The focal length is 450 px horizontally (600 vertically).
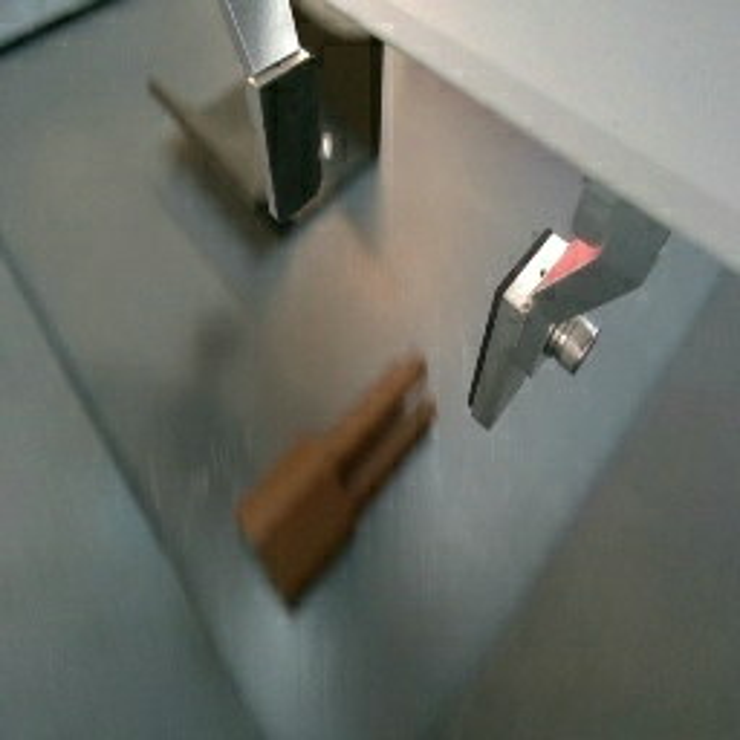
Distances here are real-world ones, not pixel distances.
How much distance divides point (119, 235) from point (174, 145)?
0.07 m

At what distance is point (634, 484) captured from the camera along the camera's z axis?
0.667 feet

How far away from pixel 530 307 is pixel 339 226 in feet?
0.69

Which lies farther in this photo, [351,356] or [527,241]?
[527,241]

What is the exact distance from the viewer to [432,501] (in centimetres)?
22.2

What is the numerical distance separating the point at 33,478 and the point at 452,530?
18.6 centimetres

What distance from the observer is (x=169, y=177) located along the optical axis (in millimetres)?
316

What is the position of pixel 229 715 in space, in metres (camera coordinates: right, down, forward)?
(-0.050, 0.099, 0.170)

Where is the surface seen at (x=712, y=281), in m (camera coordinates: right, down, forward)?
(0.221, -0.042, 0.281)

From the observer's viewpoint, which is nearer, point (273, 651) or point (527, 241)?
point (273, 651)

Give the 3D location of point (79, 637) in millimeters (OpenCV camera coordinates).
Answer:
(-100, 71, 159)

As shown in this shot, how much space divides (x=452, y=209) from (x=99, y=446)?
0.771 feet

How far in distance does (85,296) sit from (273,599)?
0.605 feet

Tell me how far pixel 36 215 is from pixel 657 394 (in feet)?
1.28

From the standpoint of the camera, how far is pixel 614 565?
18.1 cm

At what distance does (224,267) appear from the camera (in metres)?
0.28

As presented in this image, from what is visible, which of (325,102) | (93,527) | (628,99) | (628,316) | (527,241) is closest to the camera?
(628,99)

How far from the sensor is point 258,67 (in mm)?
128

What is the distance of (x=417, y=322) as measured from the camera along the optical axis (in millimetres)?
266

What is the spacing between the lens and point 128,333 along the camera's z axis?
26.2 cm

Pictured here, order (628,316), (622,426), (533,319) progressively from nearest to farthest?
(533,319), (622,426), (628,316)

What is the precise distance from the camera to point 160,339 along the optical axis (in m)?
0.26
